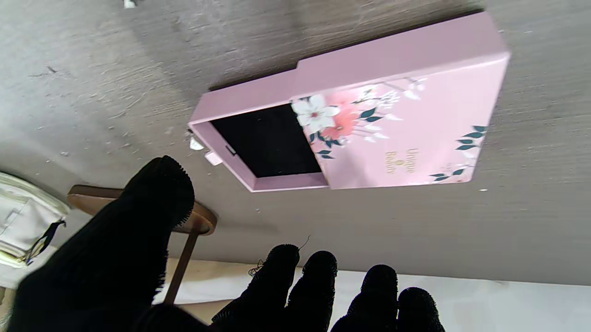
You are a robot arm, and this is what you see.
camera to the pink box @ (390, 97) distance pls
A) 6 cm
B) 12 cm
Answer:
B
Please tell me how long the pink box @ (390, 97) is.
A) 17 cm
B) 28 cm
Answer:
A
